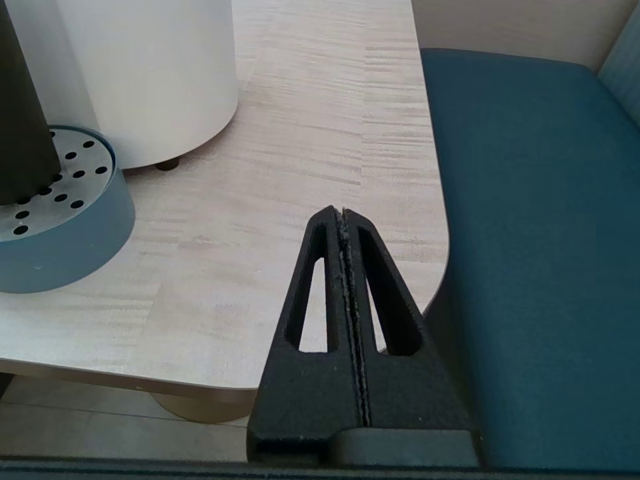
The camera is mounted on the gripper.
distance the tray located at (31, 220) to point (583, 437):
60 cm
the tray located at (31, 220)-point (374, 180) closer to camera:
The tray located at (31, 220)
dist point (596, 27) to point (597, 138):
47 cm
